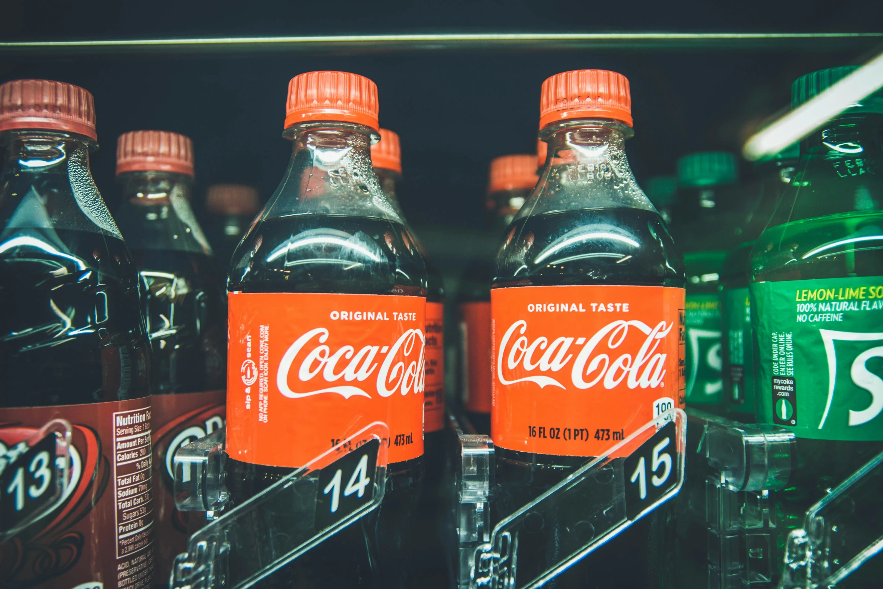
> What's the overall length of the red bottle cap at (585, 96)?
3 cm
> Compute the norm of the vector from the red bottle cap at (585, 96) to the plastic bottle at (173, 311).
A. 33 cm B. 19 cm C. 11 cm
B
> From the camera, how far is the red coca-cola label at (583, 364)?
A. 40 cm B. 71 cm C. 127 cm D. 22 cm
D
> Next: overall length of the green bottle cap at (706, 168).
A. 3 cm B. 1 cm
A
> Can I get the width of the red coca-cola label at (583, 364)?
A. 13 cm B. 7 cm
B
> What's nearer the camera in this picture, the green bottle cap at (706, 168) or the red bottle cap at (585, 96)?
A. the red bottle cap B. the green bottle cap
A
